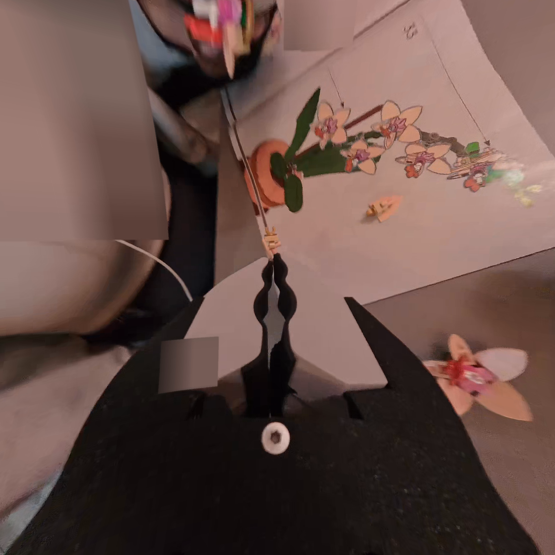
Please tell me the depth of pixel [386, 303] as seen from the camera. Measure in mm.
151
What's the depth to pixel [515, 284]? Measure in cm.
12.6
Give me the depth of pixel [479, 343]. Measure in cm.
12.9
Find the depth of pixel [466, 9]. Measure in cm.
15.2
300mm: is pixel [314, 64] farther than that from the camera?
No.
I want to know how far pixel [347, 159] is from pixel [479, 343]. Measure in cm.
14.5
